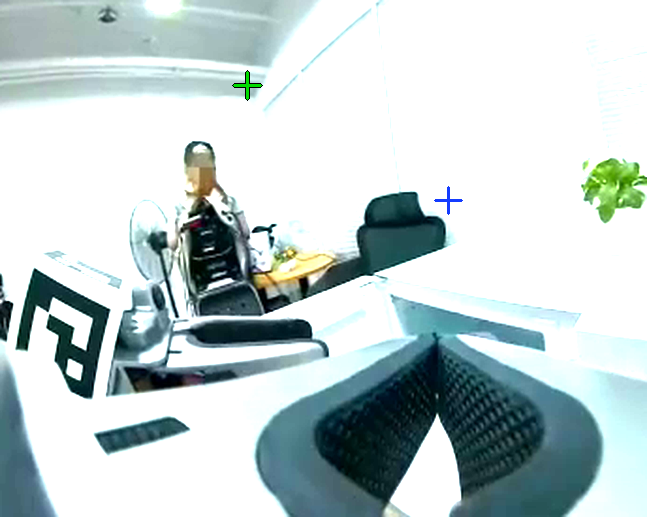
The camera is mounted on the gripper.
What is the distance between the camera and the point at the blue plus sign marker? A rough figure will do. 1.5 m
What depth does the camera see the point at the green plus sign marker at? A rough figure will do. 3.6 m
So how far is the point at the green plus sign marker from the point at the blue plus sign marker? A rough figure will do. 3.5 m
